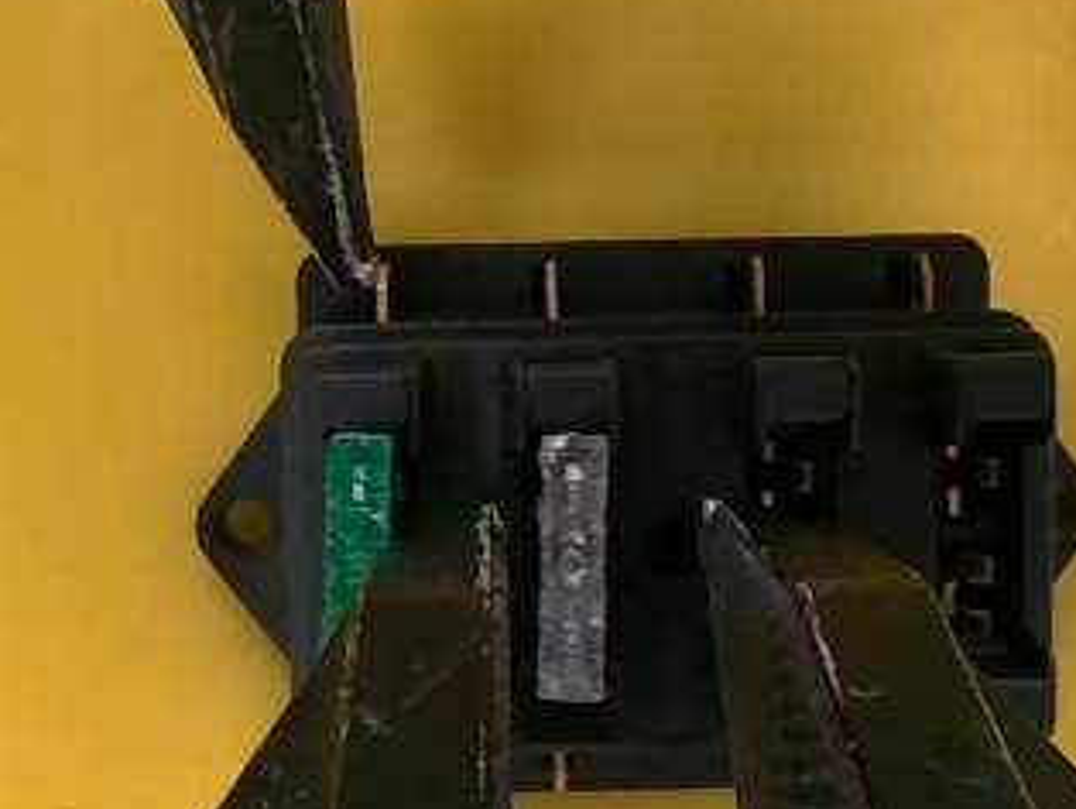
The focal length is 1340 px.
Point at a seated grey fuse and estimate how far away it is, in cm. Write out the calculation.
Location: (570, 563)
Opposite edges: (572, 433), (572, 701)
Apparent size = 701 - 433 = 268 px
Physical size ≈ 2.3 cm
Depth = focal length * physical size / apparent size = 1340 * 2.3 / 268 = 11.5 cm
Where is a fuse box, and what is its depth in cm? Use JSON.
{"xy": [759, 327], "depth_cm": 11.9}
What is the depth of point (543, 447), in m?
0.11
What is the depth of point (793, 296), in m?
0.13
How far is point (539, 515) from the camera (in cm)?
11.3
